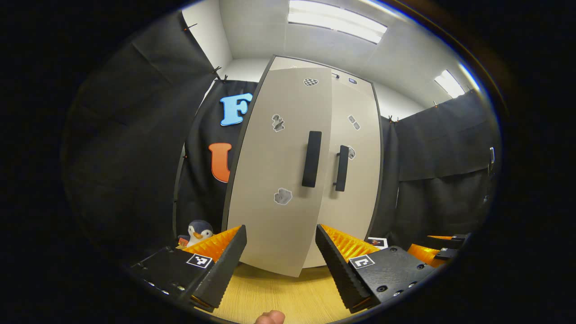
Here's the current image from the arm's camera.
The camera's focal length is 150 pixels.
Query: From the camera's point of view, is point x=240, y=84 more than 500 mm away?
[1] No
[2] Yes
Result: 2
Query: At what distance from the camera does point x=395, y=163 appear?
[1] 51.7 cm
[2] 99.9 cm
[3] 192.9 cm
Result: 2
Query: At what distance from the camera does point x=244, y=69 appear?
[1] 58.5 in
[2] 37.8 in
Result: 1
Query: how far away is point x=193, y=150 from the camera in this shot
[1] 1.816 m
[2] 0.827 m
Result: 2
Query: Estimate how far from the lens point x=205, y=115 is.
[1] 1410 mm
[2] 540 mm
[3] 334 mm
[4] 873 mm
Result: 4
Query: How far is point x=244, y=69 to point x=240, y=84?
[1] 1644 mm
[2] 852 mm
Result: 2
